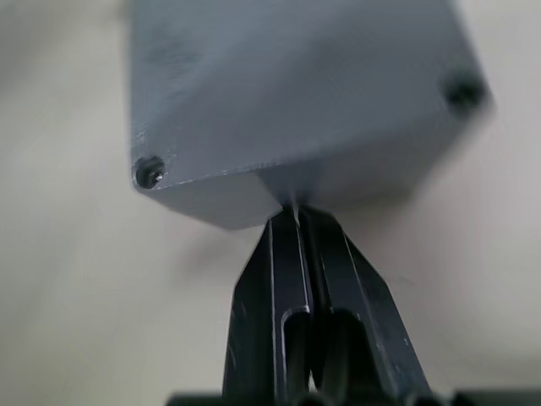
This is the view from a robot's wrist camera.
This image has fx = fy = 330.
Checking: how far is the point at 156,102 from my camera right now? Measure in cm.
8.2 cm
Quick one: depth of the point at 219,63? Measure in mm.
80 mm
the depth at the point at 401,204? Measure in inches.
3.7 in
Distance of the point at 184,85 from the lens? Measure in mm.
81 mm
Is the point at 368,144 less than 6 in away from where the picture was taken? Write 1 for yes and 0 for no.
1
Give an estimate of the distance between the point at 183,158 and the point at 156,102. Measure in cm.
1.8 cm
